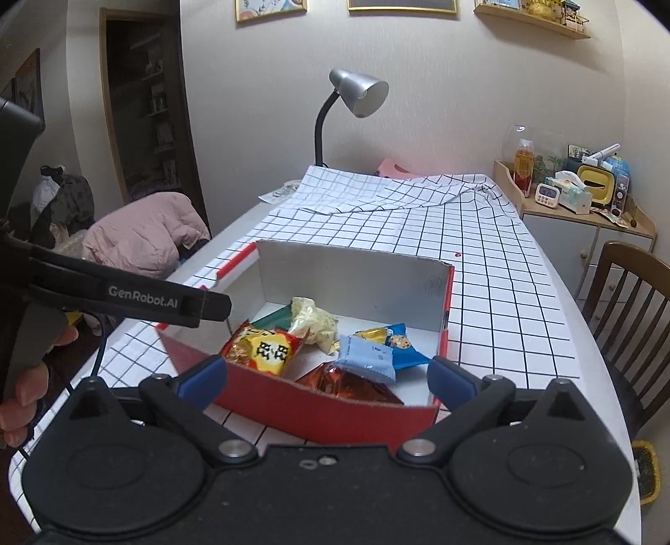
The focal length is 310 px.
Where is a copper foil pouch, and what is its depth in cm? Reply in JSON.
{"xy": [348, 380], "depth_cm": 28.4}
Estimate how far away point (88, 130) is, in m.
1.397
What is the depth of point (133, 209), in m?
1.013
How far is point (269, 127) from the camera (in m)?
1.104
